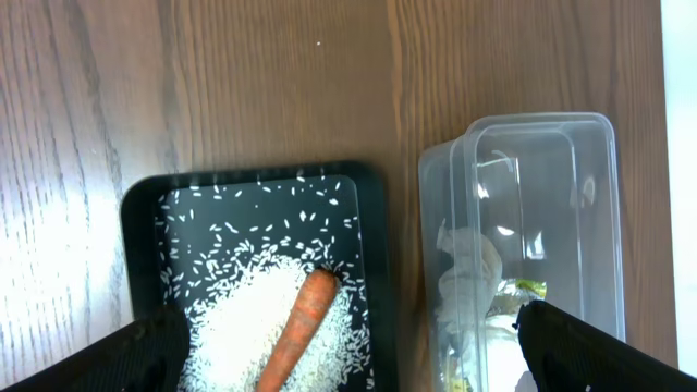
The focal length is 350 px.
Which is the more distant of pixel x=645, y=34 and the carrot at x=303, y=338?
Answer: Depth comparison of pixel x=645, y=34 and the carrot at x=303, y=338: the farther is pixel x=645, y=34.
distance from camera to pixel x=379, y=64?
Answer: The distance from the camera to pixel x=379, y=64 is 12.7 in.
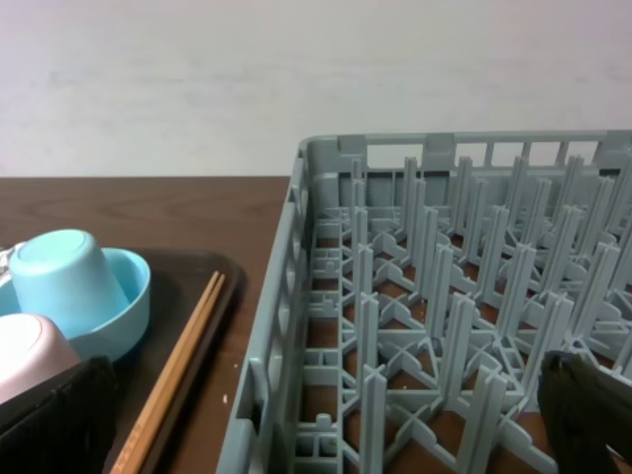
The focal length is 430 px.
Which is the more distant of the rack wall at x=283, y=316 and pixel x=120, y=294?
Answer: Depth comparison of the rack wall at x=283, y=316 and pixel x=120, y=294: the farther is pixel x=120, y=294.
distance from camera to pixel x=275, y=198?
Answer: The distance from the camera to pixel x=275, y=198 is 22.0 in.
